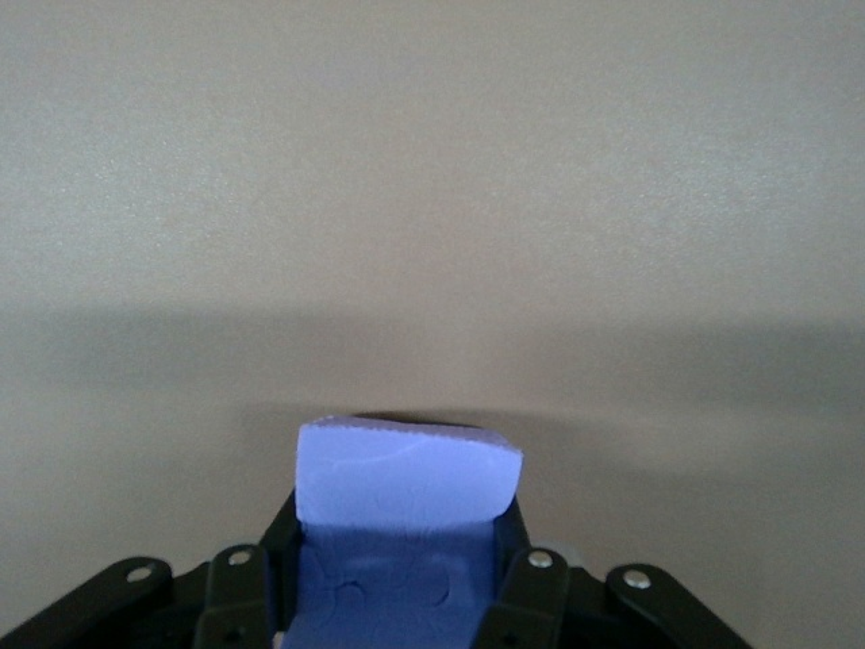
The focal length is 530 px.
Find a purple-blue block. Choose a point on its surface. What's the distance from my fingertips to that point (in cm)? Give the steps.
Where the fingertips would meet: pixel (403, 528), depth ≈ 16.4 cm
Purple-blue block: pixel (400, 500), depth ≈ 12.8 cm
Ahead = object depth − fingertip depth = 12.8 − 16.4 = -3.6 cm
Right of the fingertips ≈ 0.2 cm
Down from the fingertips ≈ -2.1 cm
Total distance = √(ahead² + right² + down²) = √((-3.6)² + 0.2² + (-2.1)²) = 4.2 cm
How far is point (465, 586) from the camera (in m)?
0.126
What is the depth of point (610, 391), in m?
0.190
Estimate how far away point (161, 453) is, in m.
0.198
